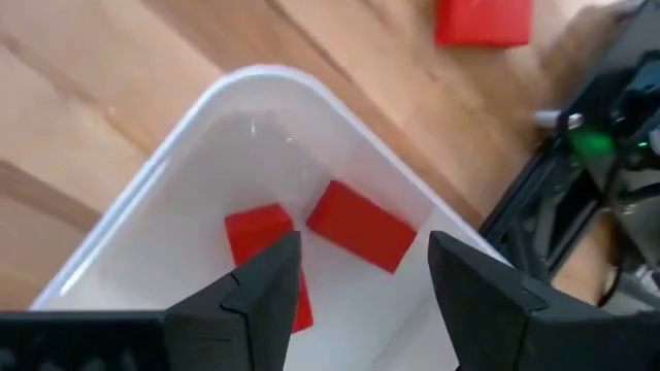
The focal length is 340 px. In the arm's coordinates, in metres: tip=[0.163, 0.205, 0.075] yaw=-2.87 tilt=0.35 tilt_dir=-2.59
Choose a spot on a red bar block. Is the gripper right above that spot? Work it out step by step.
Red bar block: pixel (477, 22)
Where the gripper would land: (303, 181)
Error right in the image ≈ 0.105 m
Error up in the image ≈ 0.089 m
Image right, in the arm's axes = (cos(yaw), sin(yaw)) = (cos(-2.87), sin(-2.87)) = (-0.963, -0.268)
Image up, in the arm's axes = (-sin(yaw), cos(yaw)) = (0.268, -0.963)
Move = error right · image right + error up · image up = 0.105 · (-0.963, -0.268) + 0.089 · (0.268, -0.963) = (-0.077, -0.114) m
Goal = tip + move = (0.163, 0.205) + (-0.077, -0.114) = (0.086, 0.091) m
Distance to move = √((-0.077)² + (-0.114)²) = 0.138 m
Lined up (within 0.02 m)? 0.138 ≥ 0.02, so no
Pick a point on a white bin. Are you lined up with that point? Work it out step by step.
White bin: pixel (269, 138)
Where the gripper would land: (303, 181)
Error right in the image ≈ -0.018 m
Error up in the image ≈ 0.026 m
Image right, in the arm's axes = (cos(yaw), sin(yaw)) = (cos(-2.87), sin(-2.87)) = (-0.963, -0.268)
Image up, in the arm's axes = (-sin(yaw), cos(yaw)) = (0.268, -0.963)
Move = error right · image right + error up · image up = -0.018 · (-0.963, -0.268) + 0.026 · (0.268, -0.963) = (0.024, -0.020) m
Goal = tip + move = (0.163, 0.205) + (0.024, -0.020) = (0.187, 0.185) m
Distance to move = √(0.024² + (-0.020)²) = 0.031 m
Lined up (within 0.02 m)? 0.031 ≥ 0.02, so no
